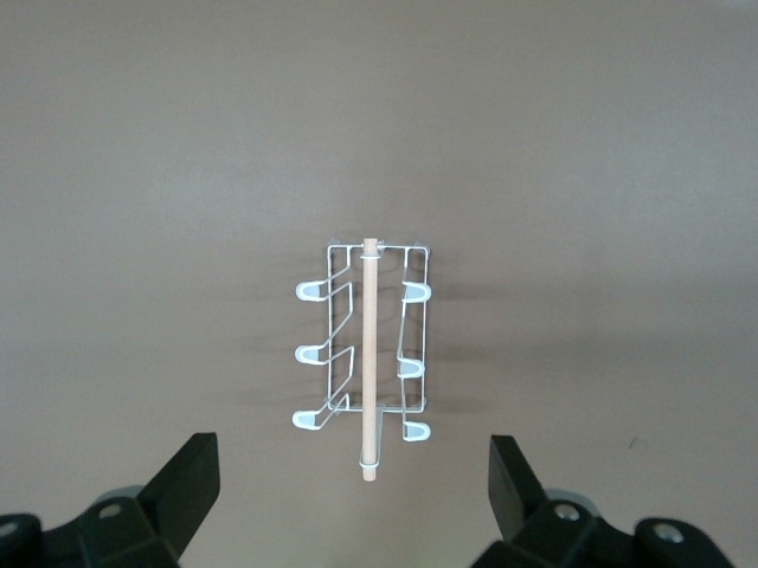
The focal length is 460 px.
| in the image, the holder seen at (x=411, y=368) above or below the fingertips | above |
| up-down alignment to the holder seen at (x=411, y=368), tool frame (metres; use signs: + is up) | -0.046 |
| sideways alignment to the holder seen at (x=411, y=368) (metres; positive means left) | -0.039 |
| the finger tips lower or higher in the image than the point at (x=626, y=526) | higher |
